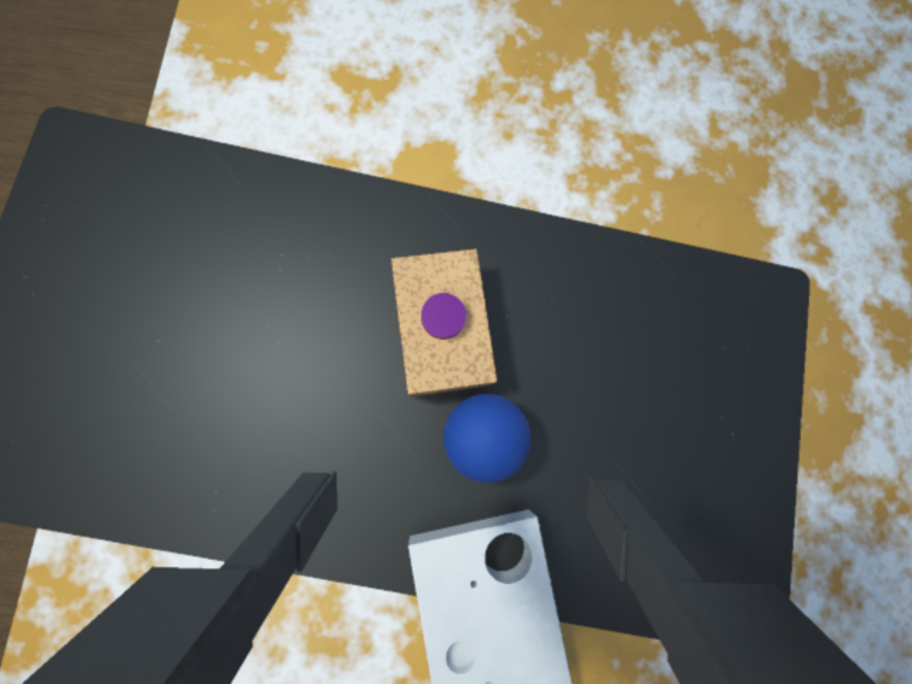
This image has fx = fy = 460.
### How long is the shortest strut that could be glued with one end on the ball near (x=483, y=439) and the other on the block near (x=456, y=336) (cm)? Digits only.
0.6

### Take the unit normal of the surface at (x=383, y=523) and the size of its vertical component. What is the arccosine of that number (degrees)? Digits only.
0

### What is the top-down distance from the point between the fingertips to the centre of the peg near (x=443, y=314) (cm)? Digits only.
8.6

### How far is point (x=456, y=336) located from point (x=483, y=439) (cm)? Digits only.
6.7

